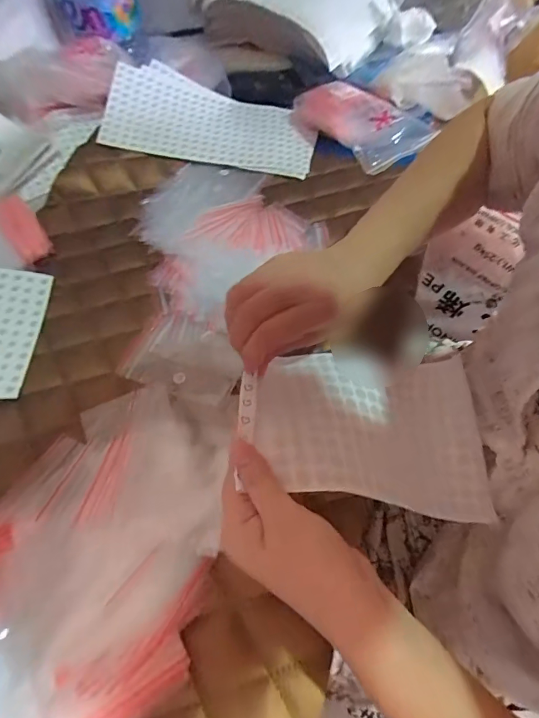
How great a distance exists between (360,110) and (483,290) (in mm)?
360

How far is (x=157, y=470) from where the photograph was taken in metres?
0.300

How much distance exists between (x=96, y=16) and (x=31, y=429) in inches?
23.09

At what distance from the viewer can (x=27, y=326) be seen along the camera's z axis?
378 millimetres

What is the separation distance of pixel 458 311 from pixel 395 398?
1.533 feet

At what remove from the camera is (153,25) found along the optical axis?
24.67 inches

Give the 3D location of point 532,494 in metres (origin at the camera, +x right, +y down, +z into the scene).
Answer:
(0.158, 0.082, 0.244)

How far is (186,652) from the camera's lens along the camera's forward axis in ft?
0.784

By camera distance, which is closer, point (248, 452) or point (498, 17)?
point (248, 452)

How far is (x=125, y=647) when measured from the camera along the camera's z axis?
232 millimetres

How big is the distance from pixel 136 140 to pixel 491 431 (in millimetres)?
490

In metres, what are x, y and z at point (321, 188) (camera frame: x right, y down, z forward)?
(0.062, -0.201, 0.480)

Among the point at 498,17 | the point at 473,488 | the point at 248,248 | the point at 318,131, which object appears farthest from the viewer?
the point at 498,17

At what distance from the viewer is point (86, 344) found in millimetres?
370

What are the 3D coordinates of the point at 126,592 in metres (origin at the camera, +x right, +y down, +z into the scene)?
(-0.088, 0.145, 0.251)

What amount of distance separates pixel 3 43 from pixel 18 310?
0.536 meters

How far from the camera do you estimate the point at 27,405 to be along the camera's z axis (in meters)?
0.338

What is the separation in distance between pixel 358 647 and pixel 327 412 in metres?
0.134

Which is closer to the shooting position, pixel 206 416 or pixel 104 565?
pixel 104 565

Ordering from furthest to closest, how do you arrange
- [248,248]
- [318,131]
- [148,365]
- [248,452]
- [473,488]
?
[318,131] → [248,248] → [148,365] → [473,488] → [248,452]

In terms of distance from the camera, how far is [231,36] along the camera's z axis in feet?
1.987

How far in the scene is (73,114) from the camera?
0.489 m

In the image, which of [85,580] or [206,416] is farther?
[206,416]
